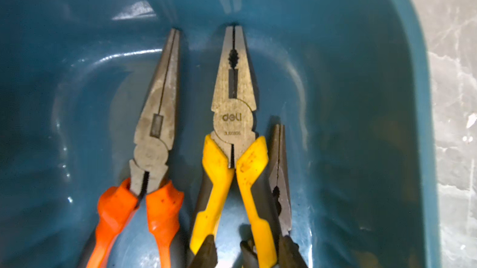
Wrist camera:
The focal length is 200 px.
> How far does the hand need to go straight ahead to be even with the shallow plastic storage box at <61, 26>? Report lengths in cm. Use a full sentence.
For the fingertips to be even with the shallow plastic storage box at <61, 26>, the arm must advance 3.4 centimeters.
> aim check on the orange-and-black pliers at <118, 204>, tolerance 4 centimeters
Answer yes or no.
No
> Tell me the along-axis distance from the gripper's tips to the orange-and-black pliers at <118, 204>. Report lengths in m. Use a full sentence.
The along-axis distance from the fingertips to the orange-and-black pliers at <118, 204> works out to 0.013 meters.
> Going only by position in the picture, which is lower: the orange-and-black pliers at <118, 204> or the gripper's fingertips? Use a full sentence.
The gripper's fingertips are lower in the picture.
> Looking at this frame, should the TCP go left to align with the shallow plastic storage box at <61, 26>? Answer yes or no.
Yes
